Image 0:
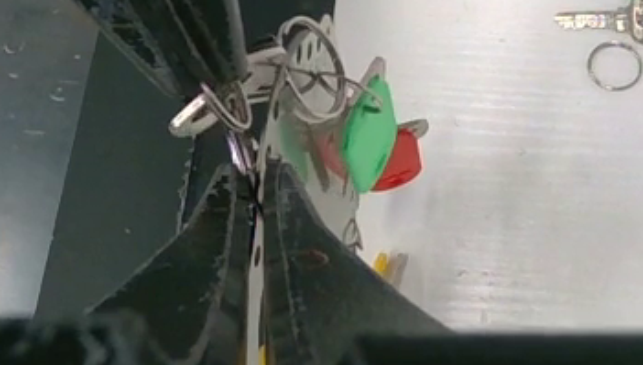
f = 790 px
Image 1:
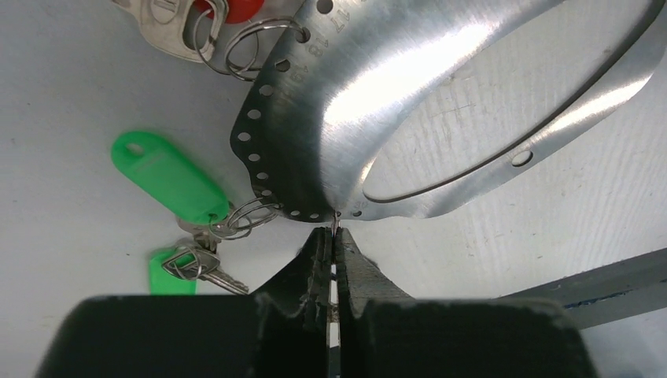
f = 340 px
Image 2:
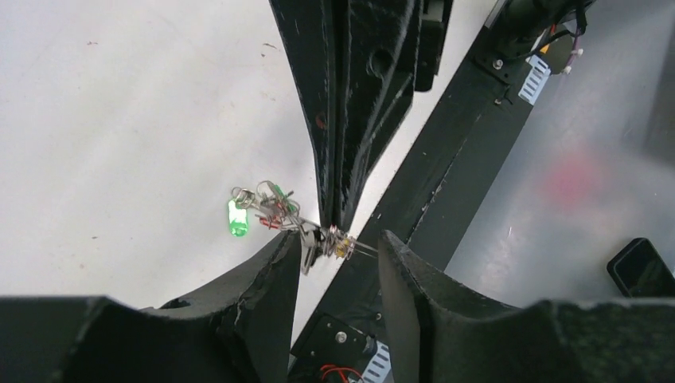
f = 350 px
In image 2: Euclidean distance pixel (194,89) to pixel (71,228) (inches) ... 8.7
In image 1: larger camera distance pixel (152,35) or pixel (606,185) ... pixel (606,185)
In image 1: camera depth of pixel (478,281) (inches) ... 8.7
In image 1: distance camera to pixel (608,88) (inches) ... 5.0
